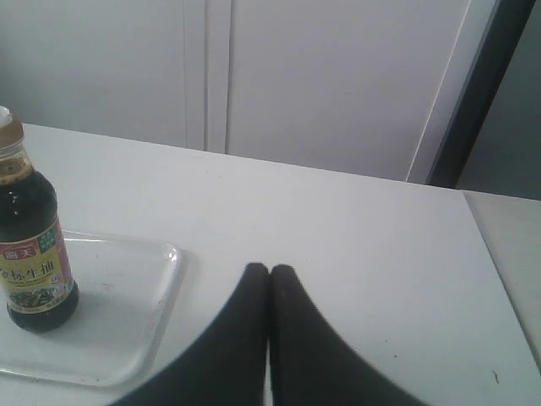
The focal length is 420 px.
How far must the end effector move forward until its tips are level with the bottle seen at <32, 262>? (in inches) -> It's 9.2 inches.
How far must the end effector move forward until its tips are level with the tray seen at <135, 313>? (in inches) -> It's 11.4 inches.
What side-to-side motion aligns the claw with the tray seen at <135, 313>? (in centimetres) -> Maybe 14.5 centimetres left.
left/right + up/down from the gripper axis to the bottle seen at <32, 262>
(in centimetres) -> Shift 21.1 centimetres left and 12.8 centimetres down.
